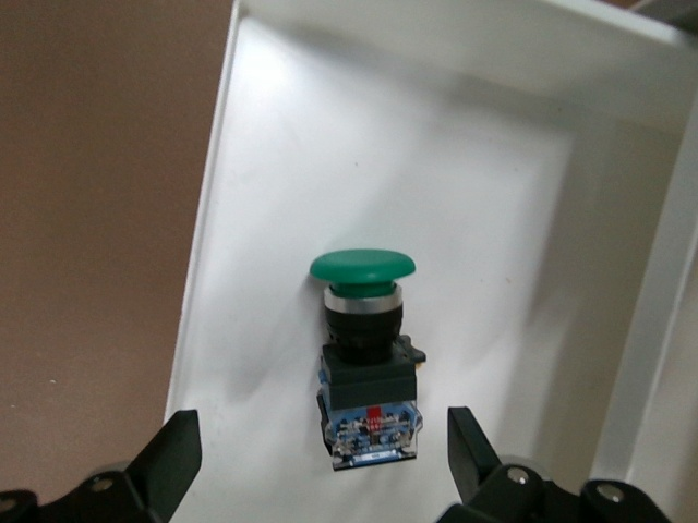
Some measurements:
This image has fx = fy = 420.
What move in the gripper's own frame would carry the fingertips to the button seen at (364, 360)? 1.5 centimeters to the right, 2.7 centimeters up, 1.2 centimeters back
